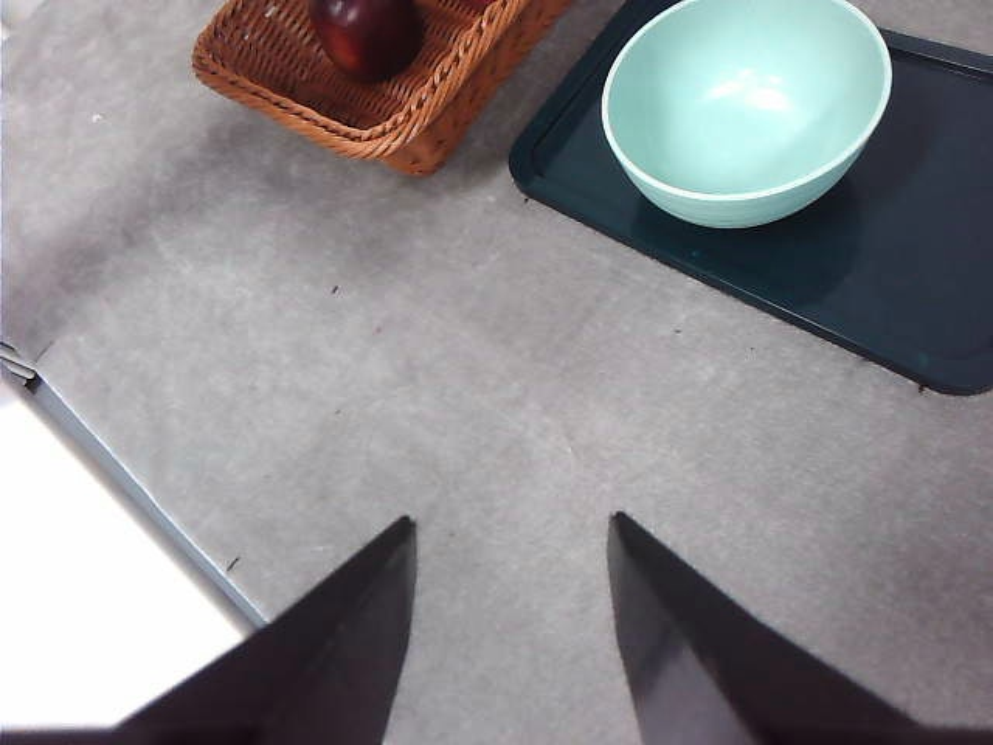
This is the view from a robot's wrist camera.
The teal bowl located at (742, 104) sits three hundred nine millimetres from the gripper's fingertips.
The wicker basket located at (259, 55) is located four hundred forty-one millimetres from the end effector's fingertips.
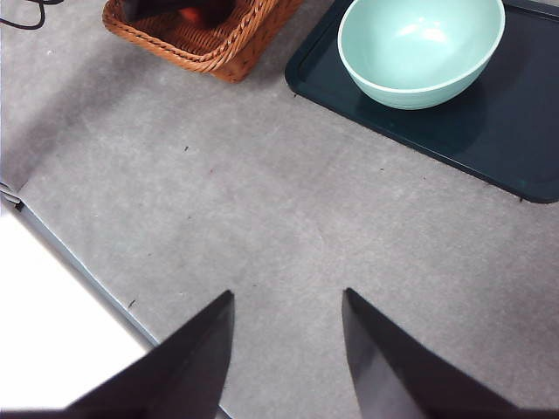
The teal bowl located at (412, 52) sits three hundred two millimetres from the gripper's fingertips.
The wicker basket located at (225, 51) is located two hundred eighty-three millimetres from the end effector's fingertips.
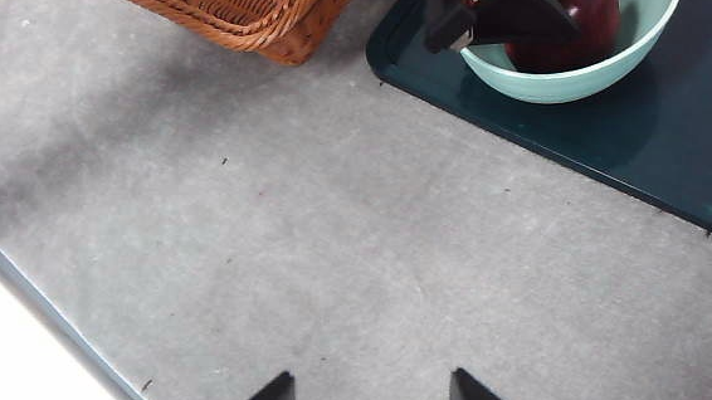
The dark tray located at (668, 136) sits two hundred sixty millimetres from the gripper's fingertips.
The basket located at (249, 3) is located three hundred ninety-four millimetres from the end effector's fingertips.
